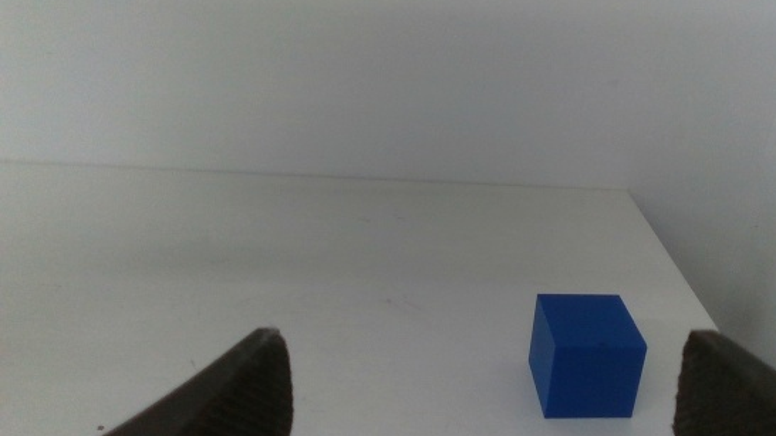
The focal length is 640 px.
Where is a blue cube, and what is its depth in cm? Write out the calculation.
Position in the image: (589, 348)
Opposite edges: (587, 294), (587, 416)
Apparent span = 416 - 294 = 122 px
True span ≈ 6.7 cm
Depth = focal length · true span / apparent span = 640 · 6.7 / 122 = 35.1 cm
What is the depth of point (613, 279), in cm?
50.1
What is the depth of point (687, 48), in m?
0.603
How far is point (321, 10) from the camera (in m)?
0.587
